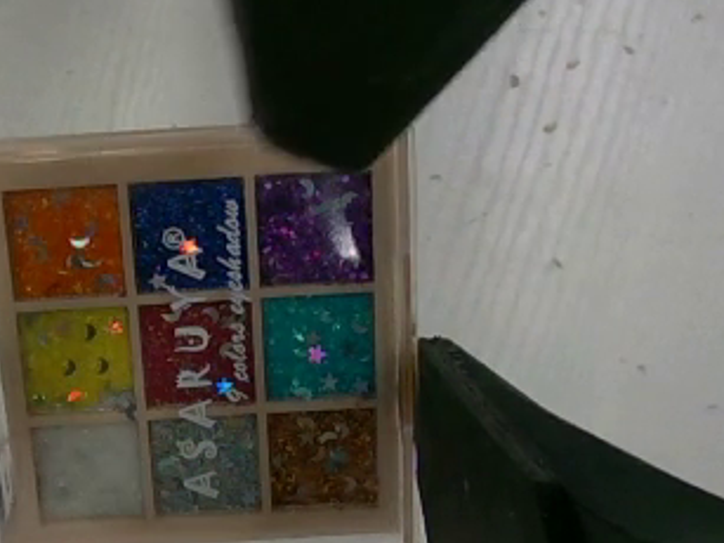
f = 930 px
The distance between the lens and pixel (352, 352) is 14.5 centimetres.
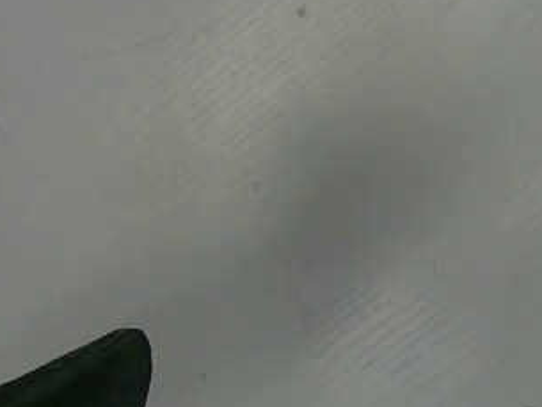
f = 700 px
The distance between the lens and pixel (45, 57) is 23.2 centimetres.
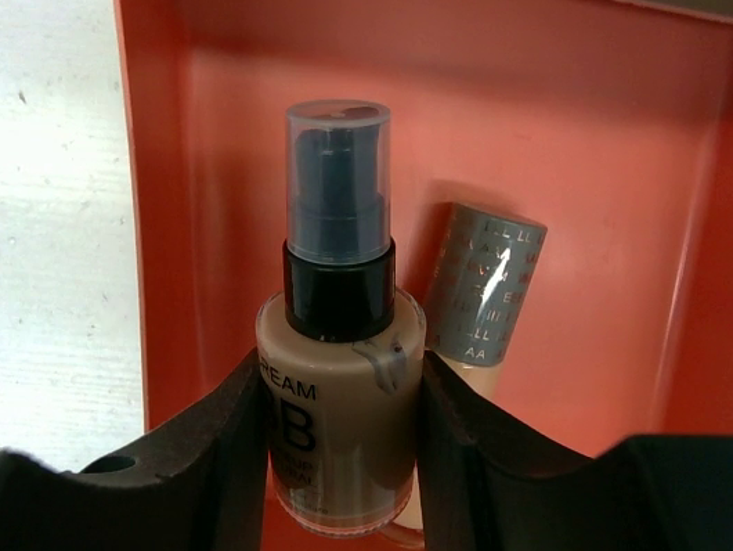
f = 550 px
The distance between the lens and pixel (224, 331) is 18.2 centimetres.
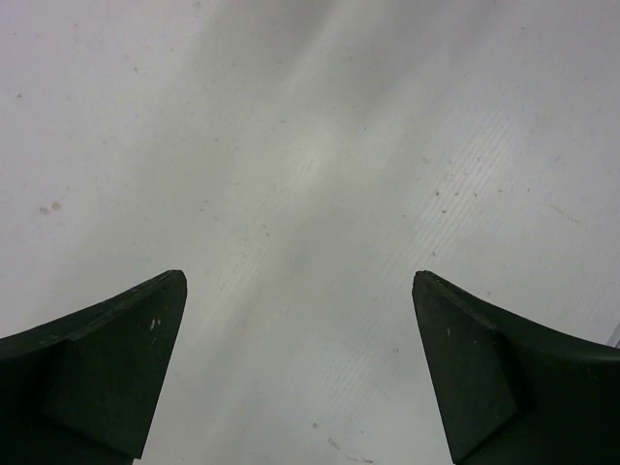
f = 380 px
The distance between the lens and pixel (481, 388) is 8.9 centimetres.
